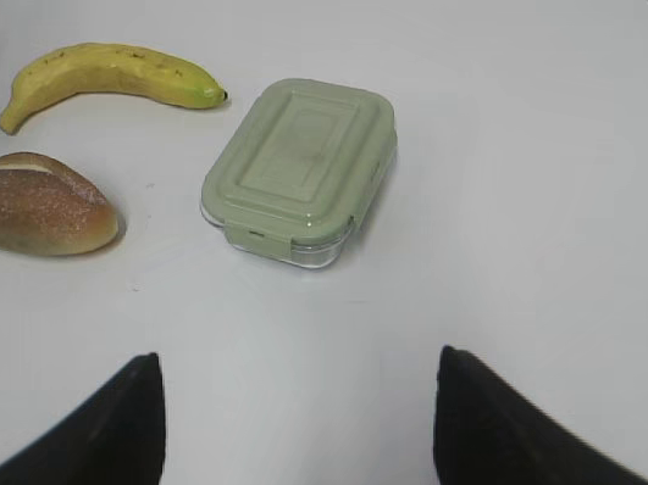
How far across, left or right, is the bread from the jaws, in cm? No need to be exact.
17 cm to the left, more or less.
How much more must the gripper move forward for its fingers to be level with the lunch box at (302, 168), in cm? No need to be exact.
28 cm forward.
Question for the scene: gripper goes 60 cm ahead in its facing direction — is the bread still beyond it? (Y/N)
N
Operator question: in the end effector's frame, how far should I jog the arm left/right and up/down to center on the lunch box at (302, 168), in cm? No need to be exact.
The gripper should go 1 cm to the right and 3 cm down.
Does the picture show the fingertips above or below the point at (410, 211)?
The fingertips appear below the point at (410, 211) in the picture.
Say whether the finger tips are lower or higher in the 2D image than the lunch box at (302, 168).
The finger tips are lower in the 2D image.
